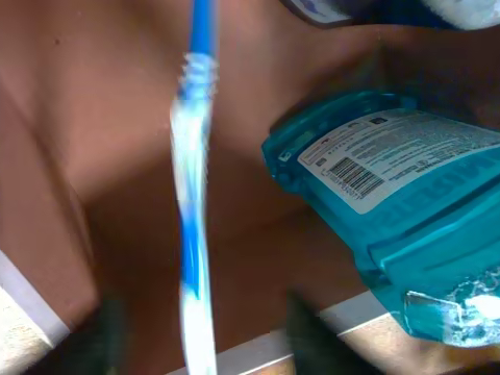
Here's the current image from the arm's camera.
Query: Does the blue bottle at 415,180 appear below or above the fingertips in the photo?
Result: The blue bottle at 415,180 appears above the fingertips in the photo.
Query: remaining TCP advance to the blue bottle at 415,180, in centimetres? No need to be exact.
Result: That'd be 3 cm.
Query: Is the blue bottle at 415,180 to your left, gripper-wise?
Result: No
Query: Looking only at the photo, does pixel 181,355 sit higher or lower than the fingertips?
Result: Pixel 181,355 is lower in the photo.
